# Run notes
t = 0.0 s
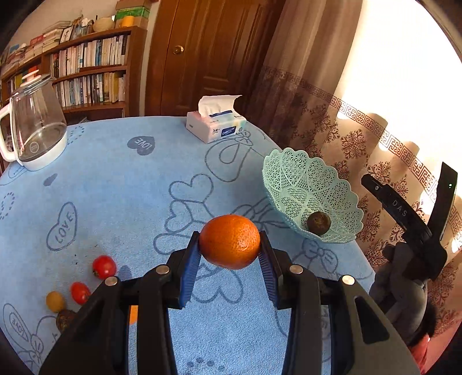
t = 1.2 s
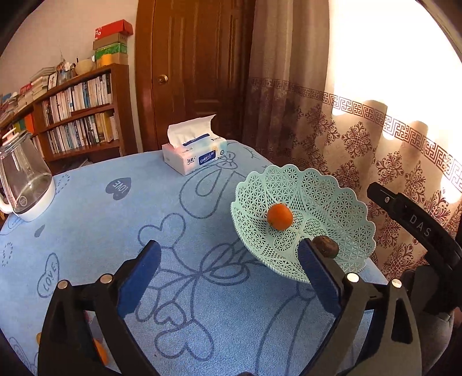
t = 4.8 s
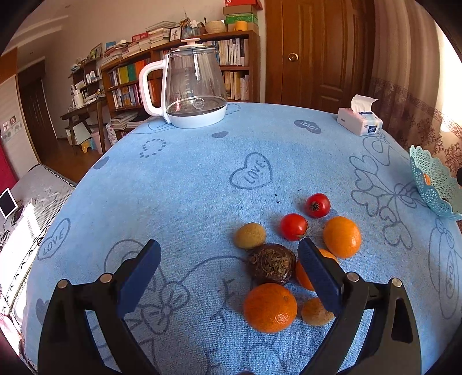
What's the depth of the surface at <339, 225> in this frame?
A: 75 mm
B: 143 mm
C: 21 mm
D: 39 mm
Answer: B
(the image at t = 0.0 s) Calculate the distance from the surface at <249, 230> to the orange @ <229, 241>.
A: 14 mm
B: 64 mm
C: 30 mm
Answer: A
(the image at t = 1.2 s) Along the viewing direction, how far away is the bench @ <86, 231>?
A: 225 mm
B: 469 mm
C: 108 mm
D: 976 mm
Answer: A
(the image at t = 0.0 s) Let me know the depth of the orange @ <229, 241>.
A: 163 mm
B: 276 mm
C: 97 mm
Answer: C
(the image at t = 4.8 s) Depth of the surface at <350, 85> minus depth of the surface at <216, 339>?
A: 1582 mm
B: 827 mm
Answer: B
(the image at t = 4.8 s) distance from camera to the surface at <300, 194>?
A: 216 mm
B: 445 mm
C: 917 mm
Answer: A
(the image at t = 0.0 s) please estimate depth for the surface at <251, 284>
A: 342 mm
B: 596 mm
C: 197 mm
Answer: C
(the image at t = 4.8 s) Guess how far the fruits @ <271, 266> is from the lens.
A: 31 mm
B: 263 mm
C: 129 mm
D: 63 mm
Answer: C
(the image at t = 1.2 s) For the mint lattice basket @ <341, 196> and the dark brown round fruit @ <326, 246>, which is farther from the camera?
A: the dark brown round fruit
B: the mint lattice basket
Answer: B
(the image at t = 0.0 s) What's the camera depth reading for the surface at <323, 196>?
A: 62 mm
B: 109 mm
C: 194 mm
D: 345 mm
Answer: D
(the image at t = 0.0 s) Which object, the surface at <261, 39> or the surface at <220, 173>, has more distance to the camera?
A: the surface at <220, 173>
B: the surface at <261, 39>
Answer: B
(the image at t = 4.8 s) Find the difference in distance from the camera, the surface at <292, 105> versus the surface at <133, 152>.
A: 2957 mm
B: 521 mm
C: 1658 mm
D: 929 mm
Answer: D
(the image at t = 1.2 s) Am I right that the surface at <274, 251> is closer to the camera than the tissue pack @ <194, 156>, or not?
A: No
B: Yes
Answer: B
